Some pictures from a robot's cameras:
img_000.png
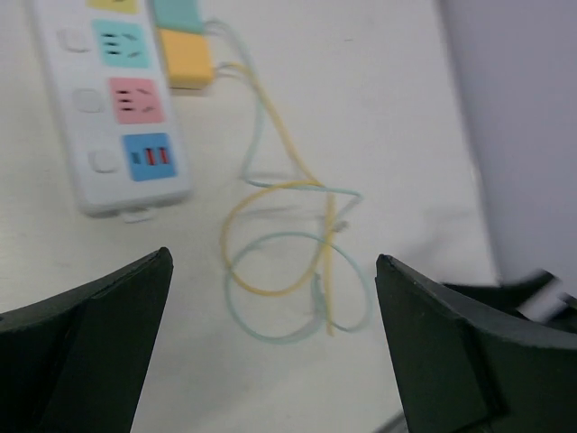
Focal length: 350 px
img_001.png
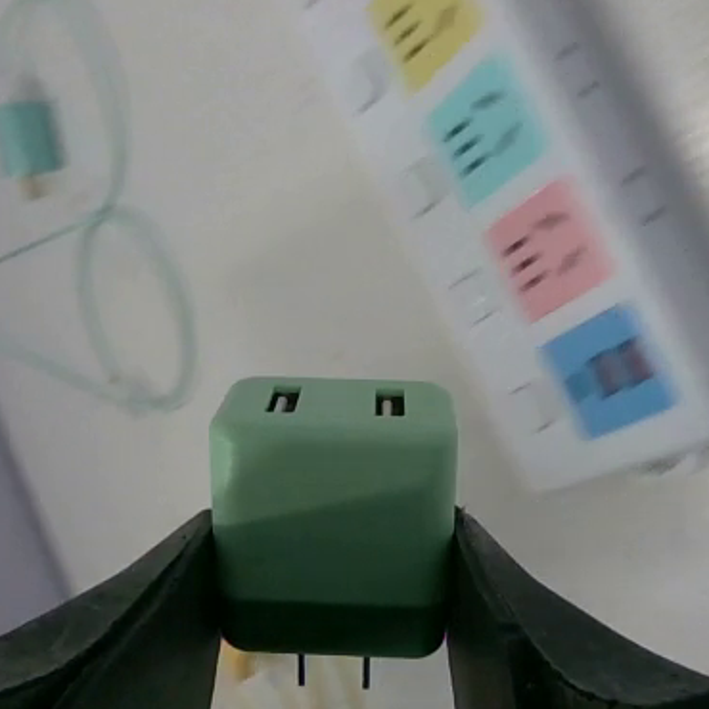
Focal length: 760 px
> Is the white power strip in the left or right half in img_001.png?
right
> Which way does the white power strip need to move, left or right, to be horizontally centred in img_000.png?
right
